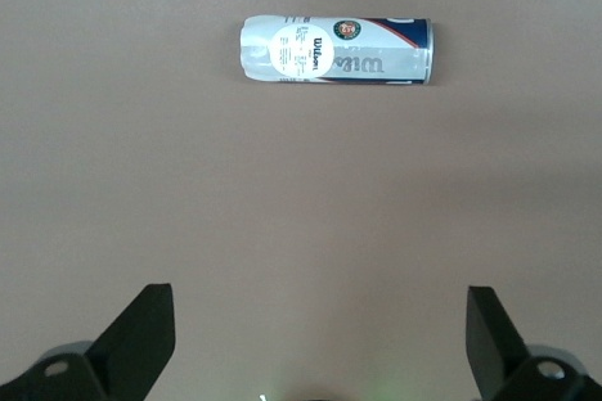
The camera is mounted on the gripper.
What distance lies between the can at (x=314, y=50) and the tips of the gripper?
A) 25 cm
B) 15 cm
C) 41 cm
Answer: C) 41 cm
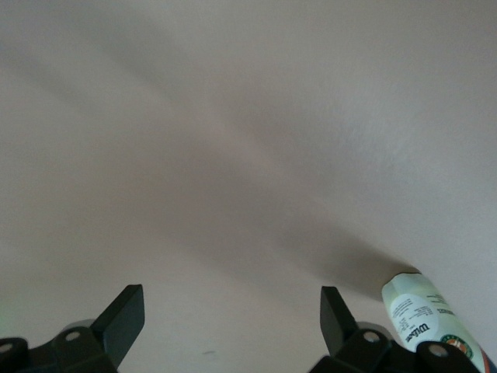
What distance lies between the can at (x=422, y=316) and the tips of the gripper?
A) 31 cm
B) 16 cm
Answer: A) 31 cm
